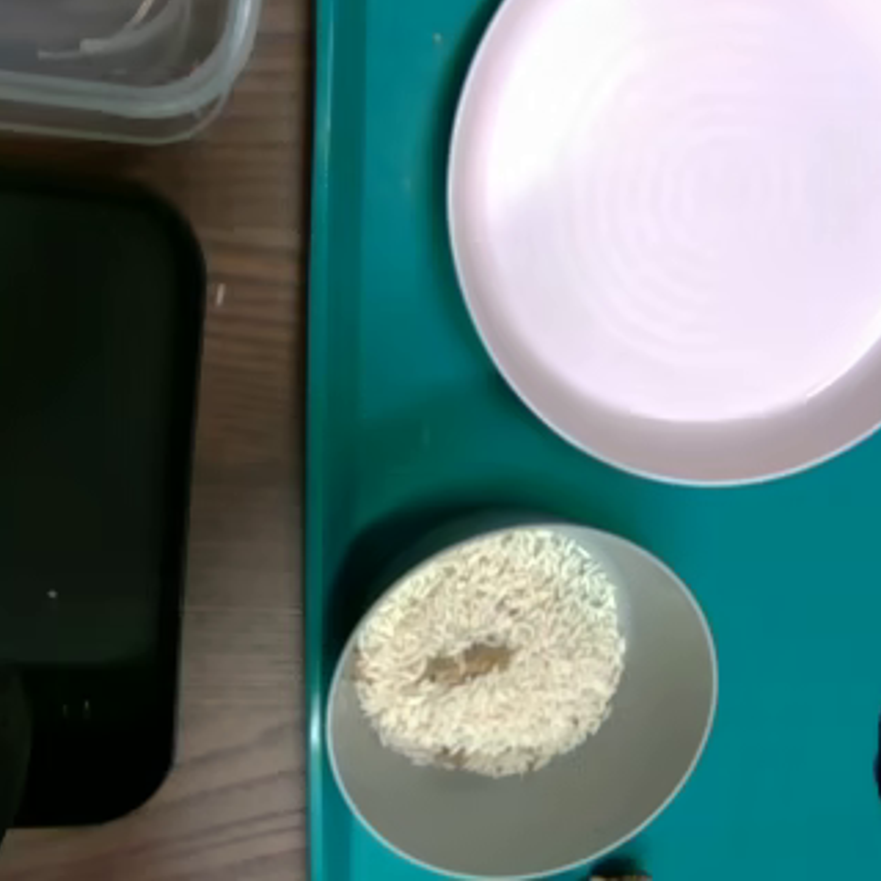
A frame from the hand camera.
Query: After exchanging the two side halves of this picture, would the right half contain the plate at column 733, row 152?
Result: no
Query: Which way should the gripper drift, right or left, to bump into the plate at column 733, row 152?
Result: right
